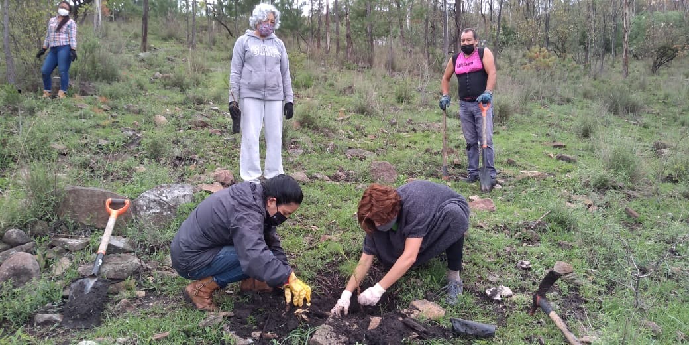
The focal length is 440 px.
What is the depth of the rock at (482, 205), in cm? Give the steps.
Edges: (469, 205), (495, 205)
Physical span ≈ 27.0 cm
Span in pixels = 495 − 469 = 26 px
Depth = focal length × physical span ÷ span in pixels = 440 × 27.0 ÷ 26 = 456.9 cm
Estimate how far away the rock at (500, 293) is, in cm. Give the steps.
Edges: (487, 296), (510, 289)
Physical span ≈ 17.4 cm
Span in pixels = √((510 − 487)² + (296 − 289)²) = 24 px
Depth = focal length × physical span ÷ span in pixels = 440 × 17.4 ÷ 24 = 319.0 cm
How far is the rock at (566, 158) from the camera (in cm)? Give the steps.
Edges: (555, 155), (577, 161)
Physical span ≈ 30.7 cm
Span in pixels = √((577 − 555)² + (161 − 155)²) = 23 px
Depth = focal length × physical span ÷ span in pixels = 440 × 30.7 ÷ 23 = 587.3 cm
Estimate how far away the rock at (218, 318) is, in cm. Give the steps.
Edges: (199, 322), (233, 315)
Physical span ≈ 21.7 cm
Span in pixels = √((233 − 199)² + (322 − 315)²) = 35 px
Depth = focal length × physical span ÷ span in pixels = 440 × 21.7 ÷ 35 = 272.8 cm
